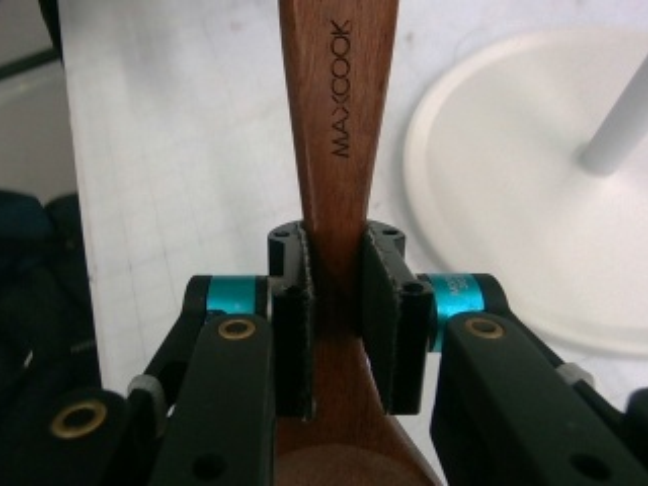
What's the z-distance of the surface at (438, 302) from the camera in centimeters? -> 8
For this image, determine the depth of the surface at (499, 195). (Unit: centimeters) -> 24
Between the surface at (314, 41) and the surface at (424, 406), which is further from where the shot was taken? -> surface at (424, 406)
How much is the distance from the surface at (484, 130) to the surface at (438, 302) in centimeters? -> 21
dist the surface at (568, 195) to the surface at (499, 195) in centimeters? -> 3
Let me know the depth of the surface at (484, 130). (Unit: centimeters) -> 26
